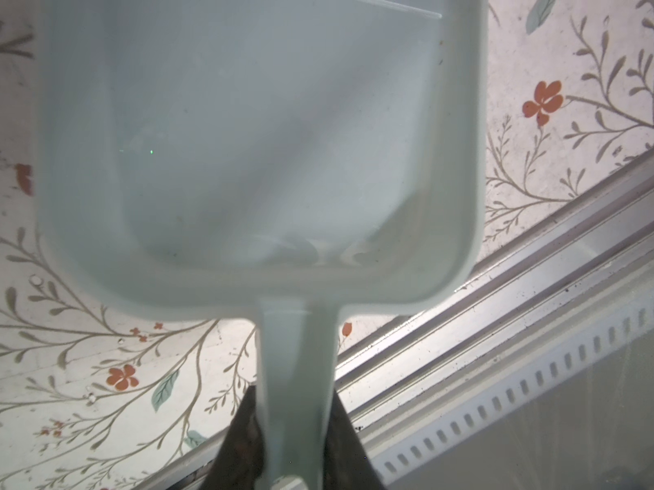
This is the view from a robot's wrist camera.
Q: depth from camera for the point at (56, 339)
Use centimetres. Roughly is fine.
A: 11 cm or so.
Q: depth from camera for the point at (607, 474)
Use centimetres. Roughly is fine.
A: 31 cm or so.
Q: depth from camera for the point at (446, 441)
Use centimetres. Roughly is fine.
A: 22 cm or so.
